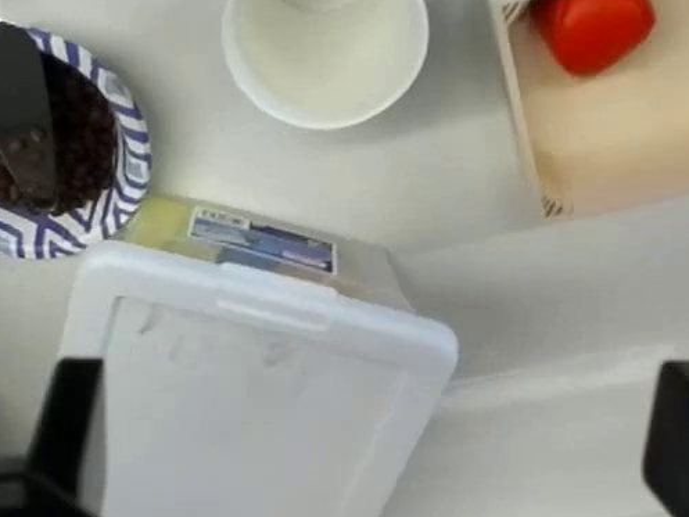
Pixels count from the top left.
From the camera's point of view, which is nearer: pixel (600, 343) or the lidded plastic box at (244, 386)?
lidded plastic box at (244, 386)
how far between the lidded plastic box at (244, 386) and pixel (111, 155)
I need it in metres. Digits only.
0.160
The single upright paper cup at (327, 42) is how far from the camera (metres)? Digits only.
0.517
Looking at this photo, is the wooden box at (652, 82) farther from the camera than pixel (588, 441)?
No.
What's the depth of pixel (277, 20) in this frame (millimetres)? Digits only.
516
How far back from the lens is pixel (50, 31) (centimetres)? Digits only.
55.2
